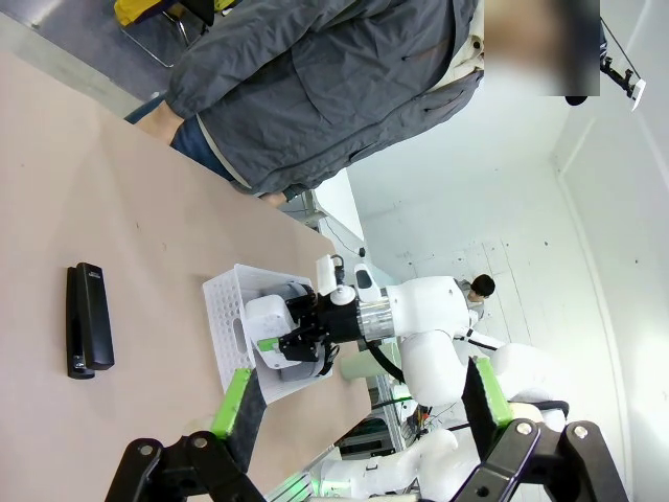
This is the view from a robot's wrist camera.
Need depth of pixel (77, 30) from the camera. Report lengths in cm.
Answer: 125.7 centimetres
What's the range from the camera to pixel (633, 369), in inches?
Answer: 100.6 inches
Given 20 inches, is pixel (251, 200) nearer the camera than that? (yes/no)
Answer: no
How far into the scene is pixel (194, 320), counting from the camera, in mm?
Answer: 543 millimetres
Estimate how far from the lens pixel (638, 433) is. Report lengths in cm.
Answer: 245.9 centimetres
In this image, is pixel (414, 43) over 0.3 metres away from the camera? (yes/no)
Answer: yes
